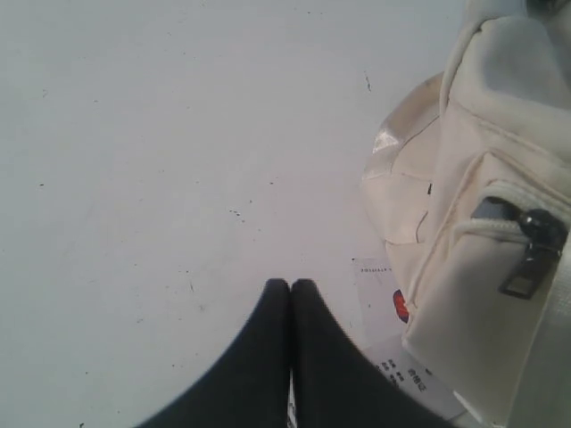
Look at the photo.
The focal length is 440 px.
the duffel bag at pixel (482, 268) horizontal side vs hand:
right
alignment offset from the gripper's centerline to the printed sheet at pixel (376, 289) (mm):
56 to the right and 79 down
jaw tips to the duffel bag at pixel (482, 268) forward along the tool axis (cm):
3.0
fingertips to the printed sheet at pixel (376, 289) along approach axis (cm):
13.4
